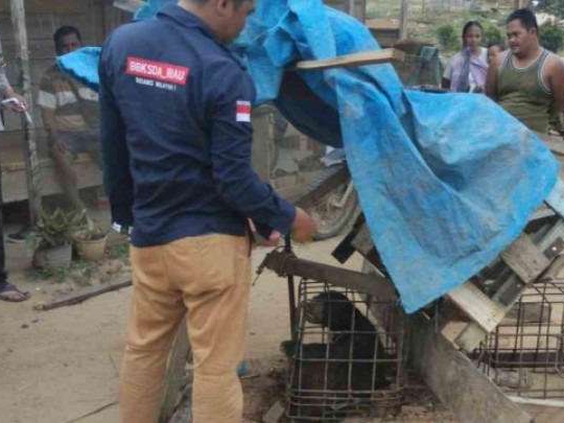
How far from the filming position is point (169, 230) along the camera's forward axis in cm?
269

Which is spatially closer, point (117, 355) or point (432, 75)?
point (117, 355)

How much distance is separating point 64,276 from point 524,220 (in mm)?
3749

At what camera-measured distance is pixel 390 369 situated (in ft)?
12.2

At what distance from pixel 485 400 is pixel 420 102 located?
3.70 ft

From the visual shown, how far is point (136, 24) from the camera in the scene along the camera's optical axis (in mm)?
2673

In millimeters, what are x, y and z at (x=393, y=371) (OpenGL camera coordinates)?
(500, -718, -3696)

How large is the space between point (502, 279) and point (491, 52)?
5.65m

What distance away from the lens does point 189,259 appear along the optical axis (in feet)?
8.76

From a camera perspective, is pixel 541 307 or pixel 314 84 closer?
pixel 314 84

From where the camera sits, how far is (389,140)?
2897 millimetres

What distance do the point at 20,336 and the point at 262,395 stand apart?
1722 millimetres

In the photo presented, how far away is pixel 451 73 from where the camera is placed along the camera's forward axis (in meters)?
8.30

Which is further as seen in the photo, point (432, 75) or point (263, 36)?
point (432, 75)

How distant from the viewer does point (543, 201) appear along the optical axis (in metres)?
2.99

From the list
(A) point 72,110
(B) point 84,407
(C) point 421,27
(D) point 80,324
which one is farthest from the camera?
(C) point 421,27

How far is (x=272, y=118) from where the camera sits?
271 inches

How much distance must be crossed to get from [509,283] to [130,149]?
1.49 m

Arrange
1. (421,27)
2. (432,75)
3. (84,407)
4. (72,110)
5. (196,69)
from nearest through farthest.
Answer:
1. (196,69)
2. (84,407)
3. (72,110)
4. (432,75)
5. (421,27)

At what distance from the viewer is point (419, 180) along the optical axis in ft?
9.51

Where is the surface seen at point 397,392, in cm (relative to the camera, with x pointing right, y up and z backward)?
(49, -76, -348)

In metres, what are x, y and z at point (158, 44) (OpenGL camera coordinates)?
(-0.39, 0.52, -2.58)

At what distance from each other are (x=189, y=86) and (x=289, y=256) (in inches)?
47.5
